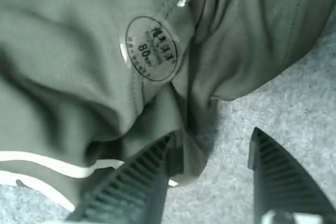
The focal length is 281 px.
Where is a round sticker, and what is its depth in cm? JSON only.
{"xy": [148, 49], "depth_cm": 12.7}
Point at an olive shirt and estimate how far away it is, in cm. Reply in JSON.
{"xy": [82, 33], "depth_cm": 12.2}
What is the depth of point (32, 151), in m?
0.120
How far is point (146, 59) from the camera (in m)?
0.129
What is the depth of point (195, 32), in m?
0.149
